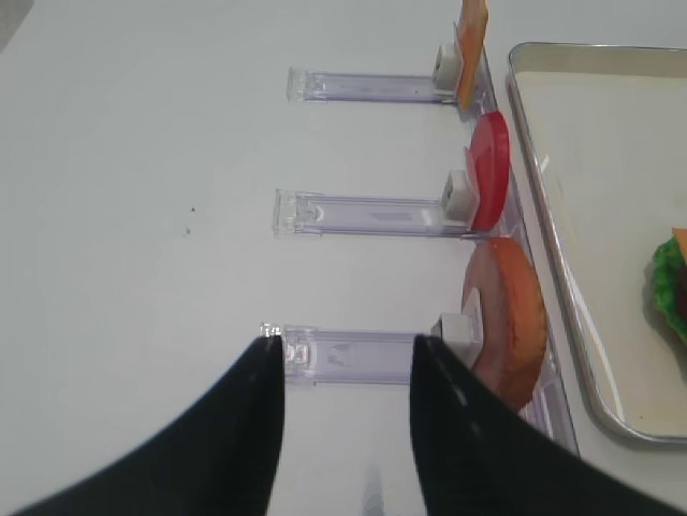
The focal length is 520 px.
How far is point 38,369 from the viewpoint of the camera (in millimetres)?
322

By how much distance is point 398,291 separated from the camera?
0.36 metres

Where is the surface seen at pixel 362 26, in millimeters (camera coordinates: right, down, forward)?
(18, -215, 544)

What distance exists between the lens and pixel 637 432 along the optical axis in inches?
11.66

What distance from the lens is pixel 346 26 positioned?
1.781ft

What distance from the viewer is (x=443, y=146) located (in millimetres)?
447

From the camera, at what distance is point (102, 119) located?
450mm

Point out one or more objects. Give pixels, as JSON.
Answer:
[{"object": "clear rack", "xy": [355, 356]}]

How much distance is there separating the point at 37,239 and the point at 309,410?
230 millimetres

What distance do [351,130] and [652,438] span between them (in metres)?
0.31

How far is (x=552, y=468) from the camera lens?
6.8 centimetres

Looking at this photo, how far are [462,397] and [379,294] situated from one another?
10.73 inches

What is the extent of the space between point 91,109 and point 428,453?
45.2 cm

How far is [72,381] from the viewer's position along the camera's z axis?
0.32 m

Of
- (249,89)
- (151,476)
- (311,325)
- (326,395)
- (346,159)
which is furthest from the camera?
(249,89)

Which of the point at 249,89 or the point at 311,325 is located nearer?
the point at 311,325

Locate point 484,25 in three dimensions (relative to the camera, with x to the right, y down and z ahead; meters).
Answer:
(0.106, -0.159, 0.403)

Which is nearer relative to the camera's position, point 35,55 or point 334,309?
point 334,309
